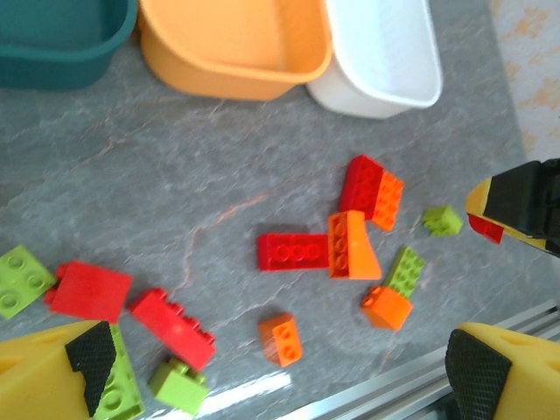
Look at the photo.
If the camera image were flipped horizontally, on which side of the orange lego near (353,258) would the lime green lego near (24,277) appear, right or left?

right

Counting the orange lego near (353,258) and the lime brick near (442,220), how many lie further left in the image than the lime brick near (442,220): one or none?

one

